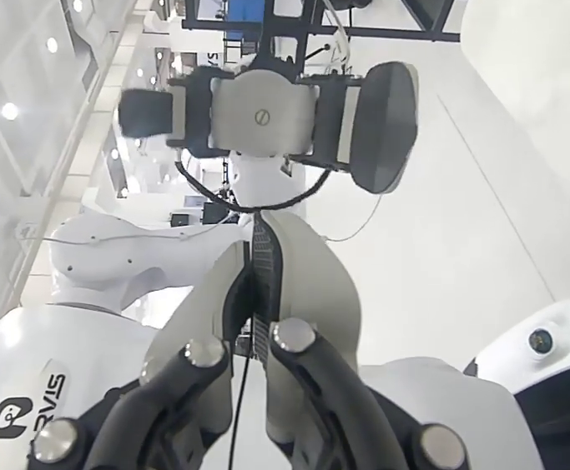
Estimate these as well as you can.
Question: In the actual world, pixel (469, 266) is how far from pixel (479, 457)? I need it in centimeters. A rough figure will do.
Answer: 132cm

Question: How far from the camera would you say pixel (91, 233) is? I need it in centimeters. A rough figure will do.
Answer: 50cm

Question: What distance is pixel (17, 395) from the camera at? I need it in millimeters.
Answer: 287mm

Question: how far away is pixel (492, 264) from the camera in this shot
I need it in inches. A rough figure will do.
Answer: 59in

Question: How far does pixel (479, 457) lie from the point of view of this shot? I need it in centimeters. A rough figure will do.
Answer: 42cm

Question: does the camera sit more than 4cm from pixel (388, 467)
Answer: Yes

